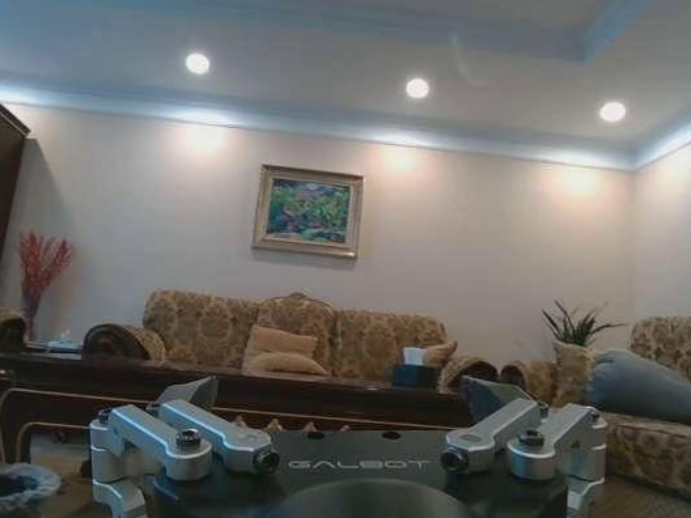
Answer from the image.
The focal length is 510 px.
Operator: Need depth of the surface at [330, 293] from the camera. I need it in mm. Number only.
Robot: 3857
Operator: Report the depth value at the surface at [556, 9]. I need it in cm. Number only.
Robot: 300.7
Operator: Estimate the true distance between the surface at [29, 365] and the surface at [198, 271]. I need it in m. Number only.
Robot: 2.314
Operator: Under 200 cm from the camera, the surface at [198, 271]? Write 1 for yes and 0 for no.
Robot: 0
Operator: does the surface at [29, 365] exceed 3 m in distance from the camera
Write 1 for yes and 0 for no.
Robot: 0
